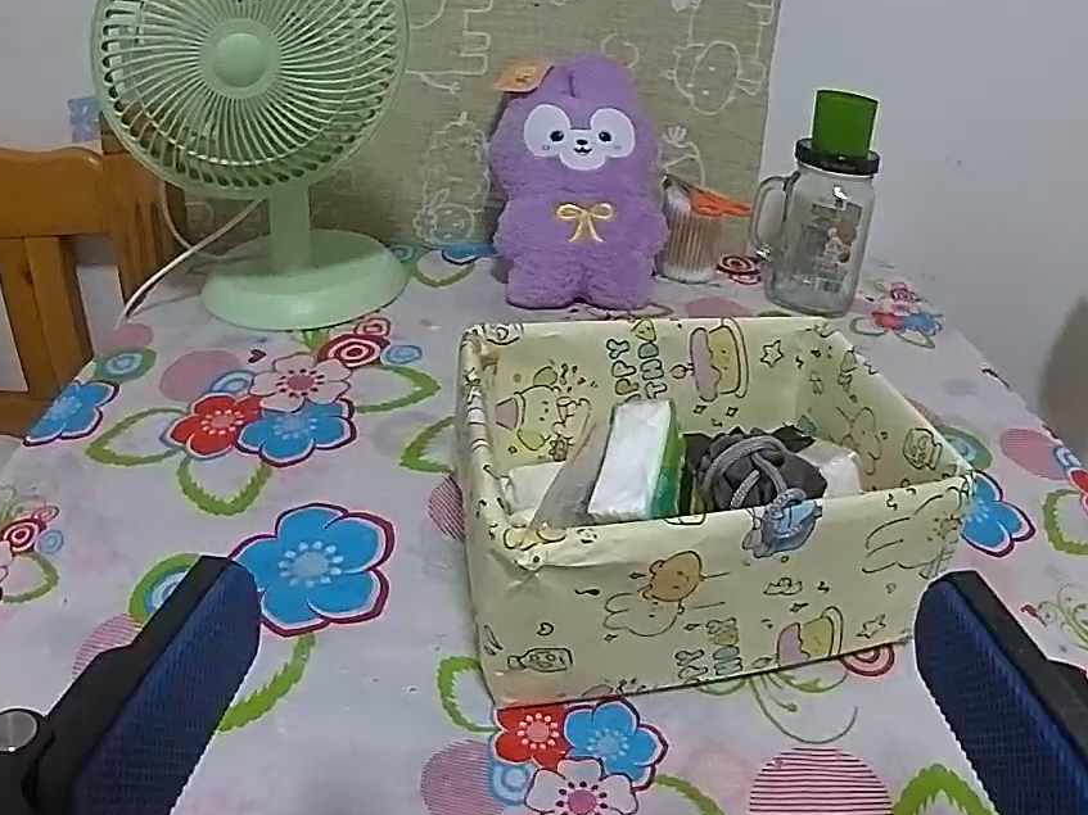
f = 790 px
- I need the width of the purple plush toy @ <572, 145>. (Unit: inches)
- Something like 4.8 in.
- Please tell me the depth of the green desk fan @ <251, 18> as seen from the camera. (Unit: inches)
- 16.9 in or so.
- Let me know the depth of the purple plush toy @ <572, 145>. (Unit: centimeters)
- 62.8 cm, roughly.
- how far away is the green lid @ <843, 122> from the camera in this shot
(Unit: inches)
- I'd estimate 23.6 in.
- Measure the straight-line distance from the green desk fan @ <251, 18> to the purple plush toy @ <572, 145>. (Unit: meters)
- It comes to 0.282 m.
